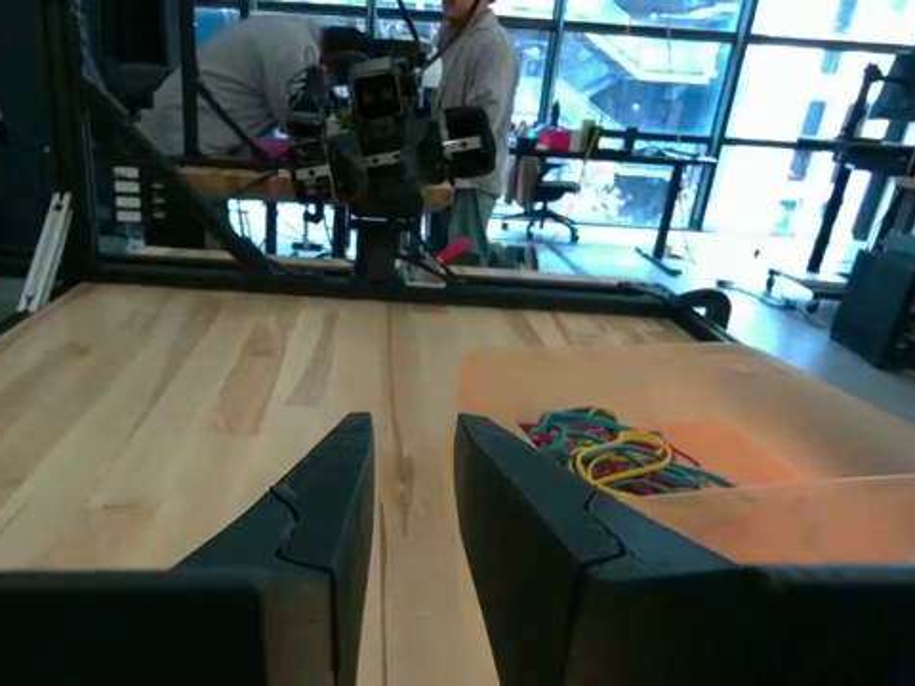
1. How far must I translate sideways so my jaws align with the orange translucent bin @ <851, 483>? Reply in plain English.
I need to move sideways to line up with the orange translucent bin @ <851, 483>, and the move is 233mm to the right.
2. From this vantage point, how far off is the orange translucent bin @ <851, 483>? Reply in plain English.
The photo places the orange translucent bin @ <851, 483> at a depth of 311mm.
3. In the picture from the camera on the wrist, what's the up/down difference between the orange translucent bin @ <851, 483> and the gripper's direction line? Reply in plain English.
In the tool frame, the up-or-down offset from the tool line to the orange translucent bin @ <851, 483> is 121mm down.
